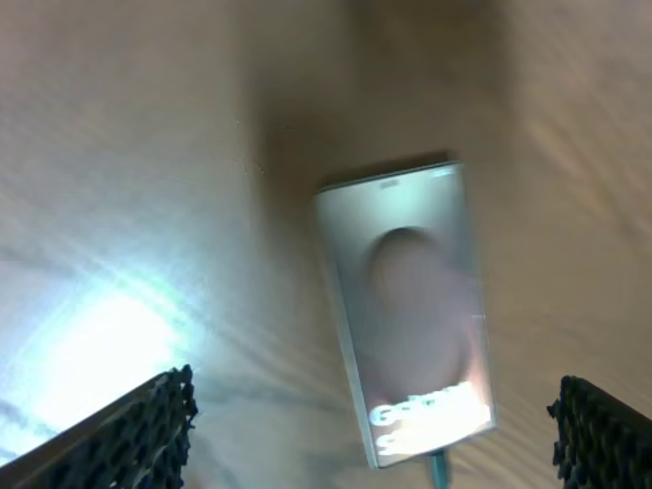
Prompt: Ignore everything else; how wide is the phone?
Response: 81 millimetres

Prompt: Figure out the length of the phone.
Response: 163 millimetres

